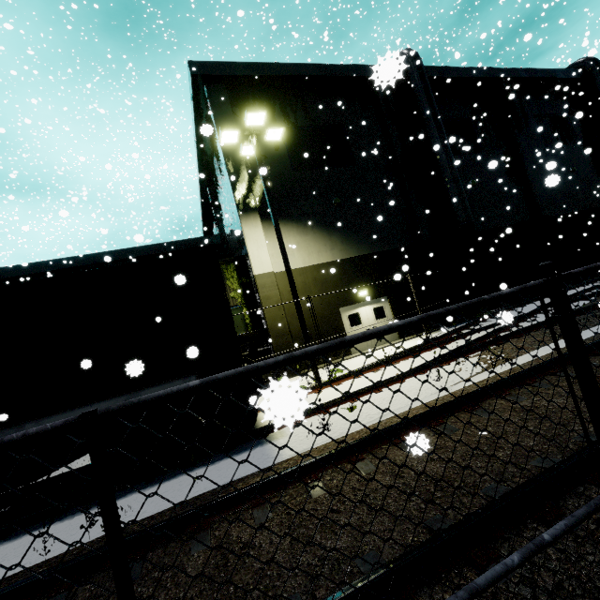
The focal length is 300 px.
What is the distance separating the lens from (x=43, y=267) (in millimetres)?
19953

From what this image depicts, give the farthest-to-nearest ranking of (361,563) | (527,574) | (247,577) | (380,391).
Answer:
(380,391)
(247,577)
(361,563)
(527,574)

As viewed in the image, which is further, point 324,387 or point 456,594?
point 324,387

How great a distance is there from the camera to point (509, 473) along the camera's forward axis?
10.4 feet

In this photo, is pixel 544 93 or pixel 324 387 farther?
pixel 544 93

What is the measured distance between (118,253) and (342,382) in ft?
64.1

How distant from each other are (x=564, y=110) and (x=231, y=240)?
28.0 meters

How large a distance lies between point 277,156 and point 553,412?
15.7 m

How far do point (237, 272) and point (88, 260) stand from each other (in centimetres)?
1229

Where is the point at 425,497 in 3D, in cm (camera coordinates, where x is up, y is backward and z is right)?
(-208, -316, 132)

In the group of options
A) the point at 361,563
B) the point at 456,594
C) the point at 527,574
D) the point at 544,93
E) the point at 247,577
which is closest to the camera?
the point at 456,594

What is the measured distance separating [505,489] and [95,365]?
6295 mm

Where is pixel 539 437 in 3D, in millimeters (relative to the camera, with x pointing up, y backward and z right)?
(-1689, -3689, 2946)

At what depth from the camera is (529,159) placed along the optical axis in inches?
818

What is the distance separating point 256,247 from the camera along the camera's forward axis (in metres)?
14.4

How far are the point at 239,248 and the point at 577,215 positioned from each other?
24612 mm

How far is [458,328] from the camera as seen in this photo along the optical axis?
12445 mm

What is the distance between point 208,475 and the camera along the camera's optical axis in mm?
5145

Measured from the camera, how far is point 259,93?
1617 cm

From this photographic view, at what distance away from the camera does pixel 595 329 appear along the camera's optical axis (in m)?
8.34

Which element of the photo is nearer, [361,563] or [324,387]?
[361,563]

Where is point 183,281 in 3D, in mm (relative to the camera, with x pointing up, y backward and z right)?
(294, -4828, -1878)

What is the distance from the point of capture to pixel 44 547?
3900mm
